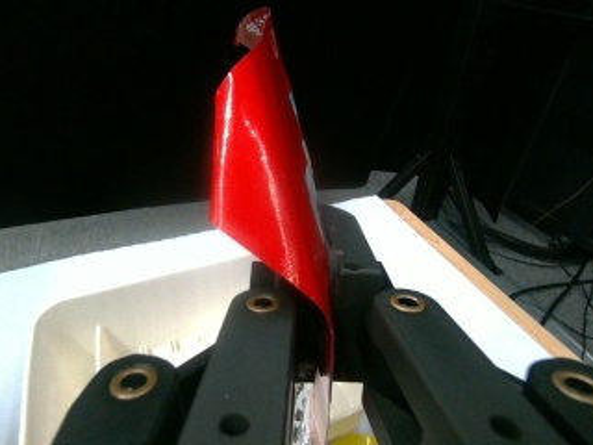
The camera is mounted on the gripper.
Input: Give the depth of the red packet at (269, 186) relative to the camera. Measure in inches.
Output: Maybe 2.9 inches.
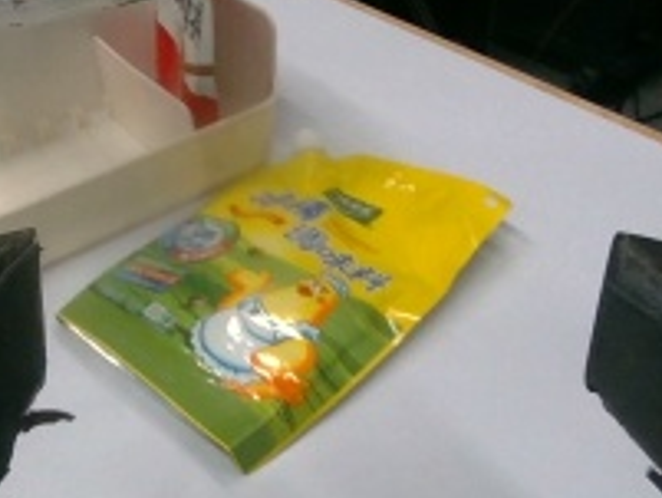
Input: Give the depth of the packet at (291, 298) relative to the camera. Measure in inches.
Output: Maybe 13.1 inches.
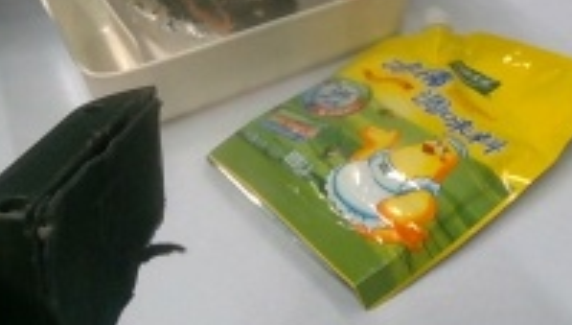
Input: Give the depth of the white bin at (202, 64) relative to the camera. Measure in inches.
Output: Maybe 14.3 inches.
